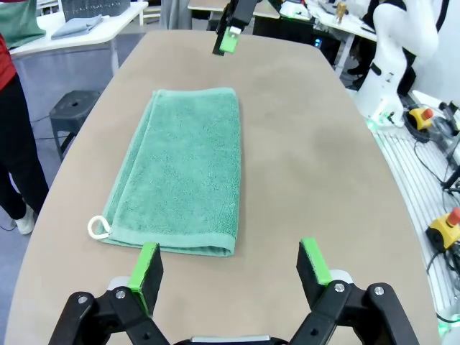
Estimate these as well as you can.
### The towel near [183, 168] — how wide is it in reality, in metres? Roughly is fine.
That'd be about 0.18 metres.

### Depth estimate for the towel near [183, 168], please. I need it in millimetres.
It's roughly 393 millimetres from the lens.

